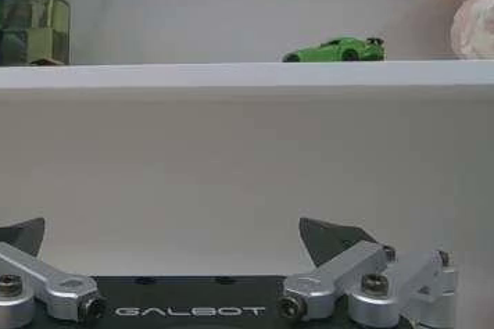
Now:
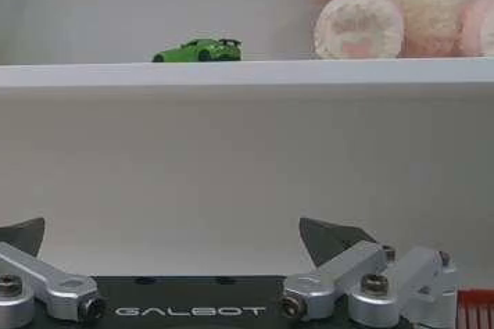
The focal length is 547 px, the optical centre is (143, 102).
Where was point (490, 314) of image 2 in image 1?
out of view
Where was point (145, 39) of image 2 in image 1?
[238, 39]
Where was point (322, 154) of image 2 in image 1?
[427, 158]
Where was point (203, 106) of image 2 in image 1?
[301, 107]
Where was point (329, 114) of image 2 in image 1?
[434, 116]
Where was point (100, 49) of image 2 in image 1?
[191, 48]
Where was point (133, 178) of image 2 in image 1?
[227, 182]
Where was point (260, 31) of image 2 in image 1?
[360, 30]
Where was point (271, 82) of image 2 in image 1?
[433, 83]
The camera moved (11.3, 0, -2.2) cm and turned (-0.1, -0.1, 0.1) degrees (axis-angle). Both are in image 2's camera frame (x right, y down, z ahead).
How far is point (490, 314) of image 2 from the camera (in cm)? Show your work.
Same point in image 1: out of view, so can't triangulate
Depth by eye ~ 58.4 cm
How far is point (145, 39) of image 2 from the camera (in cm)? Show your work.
Same point in image 1: (238, 39)
Lens distortion: small
With the camera's turn undone = (238, 39) rotated by (0.1, 0.1, -0.1) degrees = (239, 38)
Disparity in x = 239 - 145 = 94 px
Pixels from centre = 239 - 143 = 96 px
Depth = (focal length * move right - pixels from centre * move ahead) / disparity = (547 * 11.3 - 96 * (-2.2)) / 94 = (6181.1 - (-211.2)) / 94 = 6392.3 / 94 = 68.0 cm
